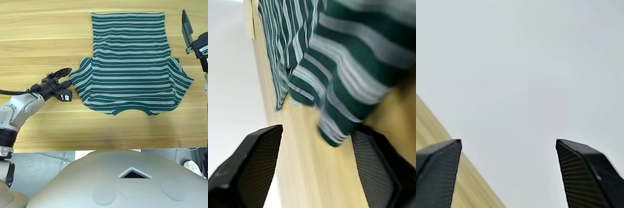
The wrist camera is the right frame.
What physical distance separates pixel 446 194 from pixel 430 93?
63.7cm

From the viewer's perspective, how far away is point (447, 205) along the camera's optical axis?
0.252 feet

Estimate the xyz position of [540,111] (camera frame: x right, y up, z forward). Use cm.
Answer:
(6.9, -2.7, 67.4)

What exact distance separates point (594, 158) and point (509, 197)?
65.8 centimetres

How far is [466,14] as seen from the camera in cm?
67.5

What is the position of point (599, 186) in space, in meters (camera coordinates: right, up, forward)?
(0.025, -0.026, 0.062)

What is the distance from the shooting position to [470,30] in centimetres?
67.2

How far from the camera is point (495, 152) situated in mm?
650

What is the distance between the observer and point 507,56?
678mm

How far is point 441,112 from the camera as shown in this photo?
64.1 cm

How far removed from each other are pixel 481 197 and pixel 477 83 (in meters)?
0.38

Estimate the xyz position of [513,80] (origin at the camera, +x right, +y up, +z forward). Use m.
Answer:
(-0.023, 0.078, 0.673)

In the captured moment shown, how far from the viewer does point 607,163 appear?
0.230 ft

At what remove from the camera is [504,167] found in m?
0.65

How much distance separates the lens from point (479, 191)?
587 millimetres

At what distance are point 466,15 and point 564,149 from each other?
2.288 feet
